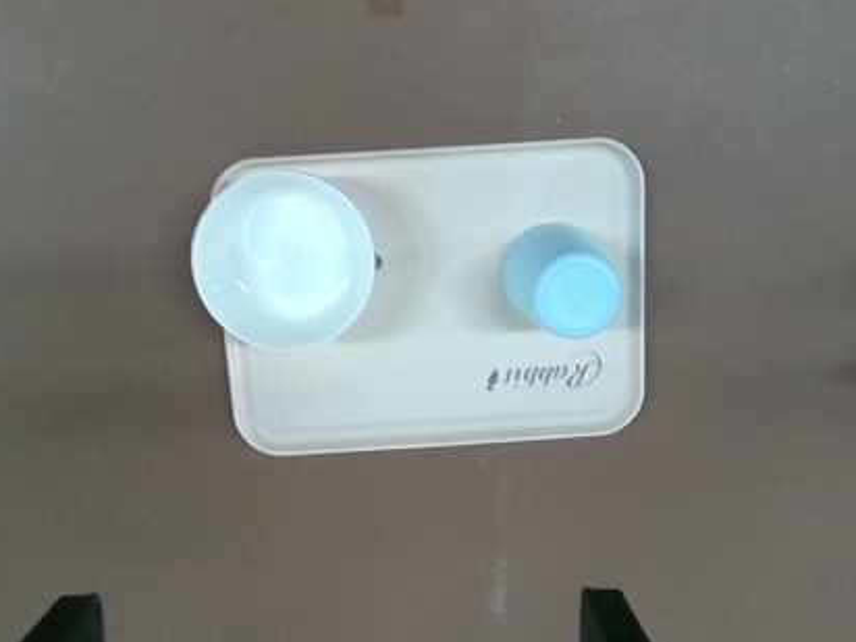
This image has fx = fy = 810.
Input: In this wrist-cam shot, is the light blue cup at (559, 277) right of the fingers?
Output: Yes
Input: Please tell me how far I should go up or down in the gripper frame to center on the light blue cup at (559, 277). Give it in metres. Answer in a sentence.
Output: Offset is 0.048 metres up.
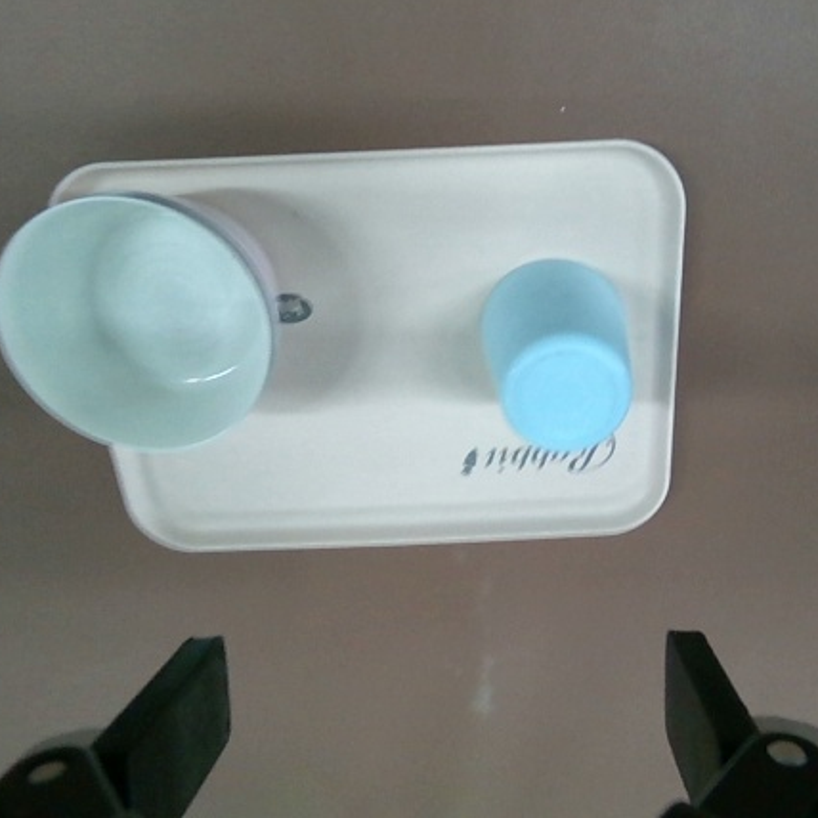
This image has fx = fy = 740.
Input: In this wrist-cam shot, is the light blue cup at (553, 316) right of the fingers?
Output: Yes
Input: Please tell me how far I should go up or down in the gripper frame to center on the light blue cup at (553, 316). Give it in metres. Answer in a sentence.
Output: Offset is 0.070 metres up.
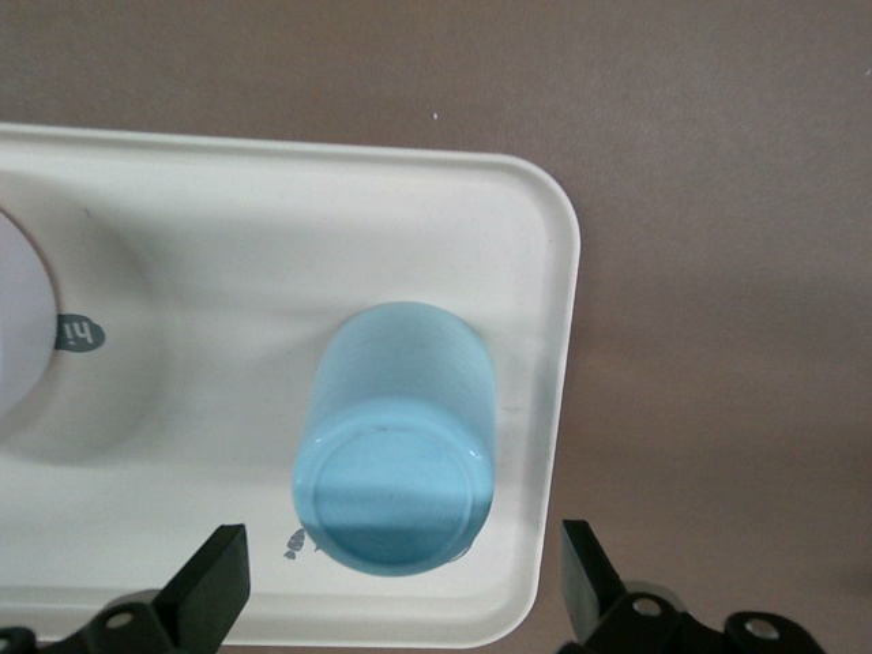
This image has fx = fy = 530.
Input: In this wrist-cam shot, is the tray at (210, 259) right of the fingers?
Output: No
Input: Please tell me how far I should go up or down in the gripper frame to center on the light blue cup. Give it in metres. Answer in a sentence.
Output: Offset is 0.032 metres up.
